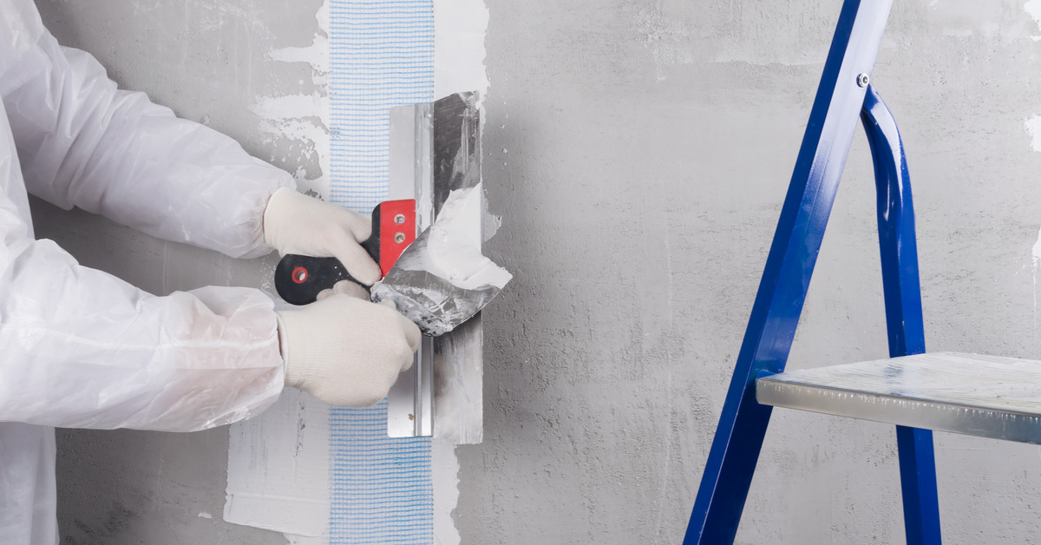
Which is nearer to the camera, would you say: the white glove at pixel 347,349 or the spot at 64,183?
white glove at pixel 347,349
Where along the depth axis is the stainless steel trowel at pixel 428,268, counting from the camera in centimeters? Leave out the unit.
57.5
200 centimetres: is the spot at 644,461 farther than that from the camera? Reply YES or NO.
NO.
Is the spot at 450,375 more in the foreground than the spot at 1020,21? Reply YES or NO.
YES.
